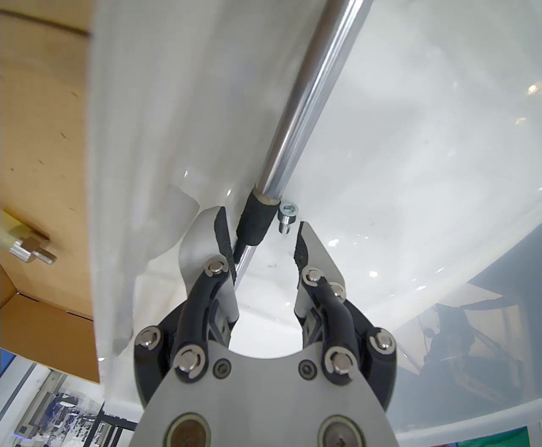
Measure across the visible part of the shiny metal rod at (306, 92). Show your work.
Actual size: about 1.6 cm
Edge pixels: (292, 86), (326, 101)
Size in the image = sqrt((326 - 292)^2 + (101 - 86)^2) = 37 px
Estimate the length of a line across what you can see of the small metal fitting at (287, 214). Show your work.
Actual size: about 2.1 cm
Edge pixels: (283, 233), (290, 202)
Size in the image = sqrt((290 - 283)^2 + (233 - 202)^2) = 32 px
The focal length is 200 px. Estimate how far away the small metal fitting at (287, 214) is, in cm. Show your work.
Depth = focal length * actual size / size in the image = 200 * 2.1 / 32 = 13.1 cm
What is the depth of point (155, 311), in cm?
22.6
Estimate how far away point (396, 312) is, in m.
0.19
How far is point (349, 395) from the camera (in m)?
0.05
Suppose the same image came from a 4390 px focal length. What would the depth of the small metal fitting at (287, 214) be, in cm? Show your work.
Depth = focal length * actual size / size in the image = 4390 * 2.1 / 32 = 288.1 cm
